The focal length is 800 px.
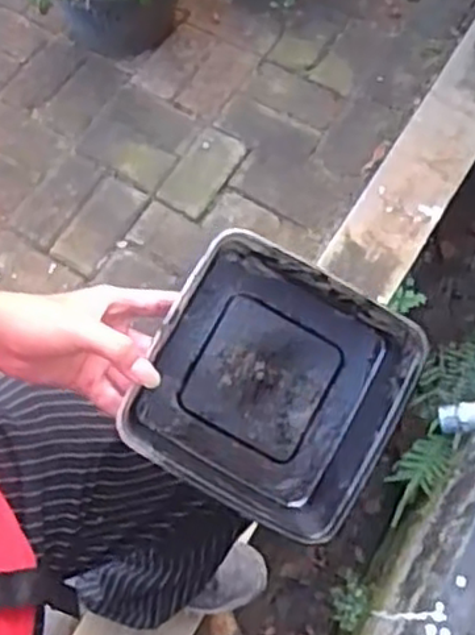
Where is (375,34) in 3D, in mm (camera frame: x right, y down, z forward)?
(314, -640, 1804)

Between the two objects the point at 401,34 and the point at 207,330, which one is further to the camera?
the point at 401,34

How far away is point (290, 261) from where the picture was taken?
0.541 m

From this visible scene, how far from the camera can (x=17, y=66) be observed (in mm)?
1691

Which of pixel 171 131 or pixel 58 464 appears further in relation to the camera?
pixel 171 131

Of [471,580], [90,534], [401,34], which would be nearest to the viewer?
[90,534]

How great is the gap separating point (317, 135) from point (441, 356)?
0.513 metres

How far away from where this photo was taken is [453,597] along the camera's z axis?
1216mm

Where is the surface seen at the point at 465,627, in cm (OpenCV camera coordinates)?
(30.3, 41.4, 119.0)

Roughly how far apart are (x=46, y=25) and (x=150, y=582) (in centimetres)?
127.5

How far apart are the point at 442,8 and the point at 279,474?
4.937 feet

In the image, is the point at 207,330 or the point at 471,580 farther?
the point at 471,580

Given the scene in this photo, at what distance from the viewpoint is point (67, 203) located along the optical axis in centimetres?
157.0

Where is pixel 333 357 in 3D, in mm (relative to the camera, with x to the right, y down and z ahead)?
(68, 27, 594)

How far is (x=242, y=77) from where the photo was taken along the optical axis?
172.0 cm

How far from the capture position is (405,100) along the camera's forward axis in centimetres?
168.5

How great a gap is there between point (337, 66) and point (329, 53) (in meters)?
0.033

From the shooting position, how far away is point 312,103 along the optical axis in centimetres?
171.3

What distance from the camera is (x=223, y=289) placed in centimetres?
57.9

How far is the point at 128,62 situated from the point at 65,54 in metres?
0.146

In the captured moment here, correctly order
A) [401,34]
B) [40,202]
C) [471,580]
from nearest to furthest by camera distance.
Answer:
[471,580] → [40,202] → [401,34]

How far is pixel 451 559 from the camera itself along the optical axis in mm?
1282

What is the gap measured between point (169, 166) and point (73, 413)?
1.049 meters
